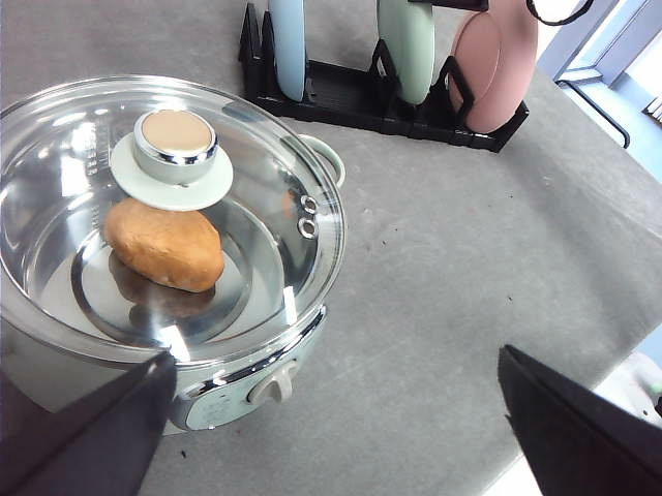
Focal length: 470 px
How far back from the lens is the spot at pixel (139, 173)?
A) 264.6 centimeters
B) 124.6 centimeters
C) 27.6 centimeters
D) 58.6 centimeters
C
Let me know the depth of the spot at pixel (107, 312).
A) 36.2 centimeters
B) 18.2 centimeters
A
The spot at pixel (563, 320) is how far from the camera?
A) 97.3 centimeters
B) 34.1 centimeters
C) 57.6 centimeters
C
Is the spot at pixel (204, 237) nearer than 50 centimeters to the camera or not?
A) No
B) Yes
B
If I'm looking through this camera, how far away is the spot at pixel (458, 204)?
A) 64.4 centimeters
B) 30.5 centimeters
A
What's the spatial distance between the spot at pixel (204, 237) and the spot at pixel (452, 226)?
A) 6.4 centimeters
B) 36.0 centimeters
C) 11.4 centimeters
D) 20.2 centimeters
B
